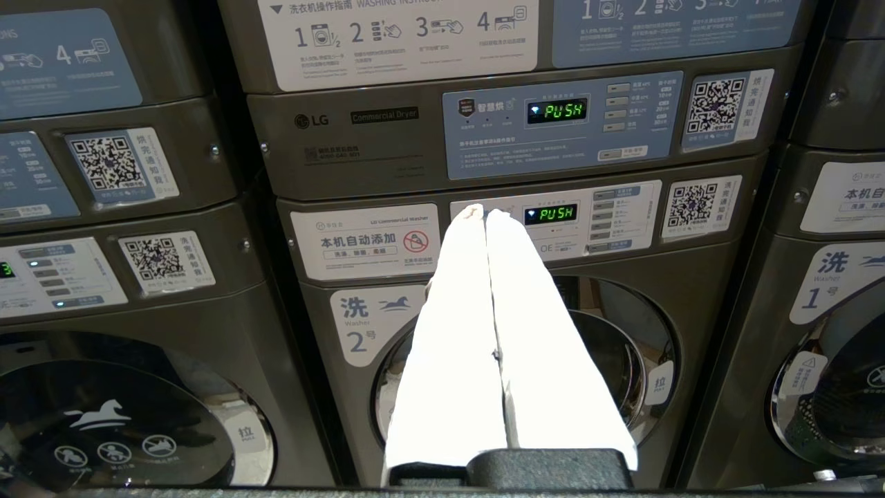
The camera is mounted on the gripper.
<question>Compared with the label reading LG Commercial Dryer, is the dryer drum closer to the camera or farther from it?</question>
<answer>farther</answer>
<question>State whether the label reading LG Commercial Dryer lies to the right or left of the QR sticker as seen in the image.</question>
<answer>left</answer>
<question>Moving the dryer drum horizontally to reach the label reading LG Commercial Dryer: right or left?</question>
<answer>right</answer>
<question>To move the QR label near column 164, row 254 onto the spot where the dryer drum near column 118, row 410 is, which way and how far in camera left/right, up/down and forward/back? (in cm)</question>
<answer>left: 17, down: 26 and forward: 15</answer>
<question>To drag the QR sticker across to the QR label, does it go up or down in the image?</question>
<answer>down</answer>
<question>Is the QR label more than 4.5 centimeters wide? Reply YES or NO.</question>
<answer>YES</answer>
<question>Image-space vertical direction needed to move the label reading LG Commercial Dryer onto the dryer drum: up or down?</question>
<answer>down</answer>
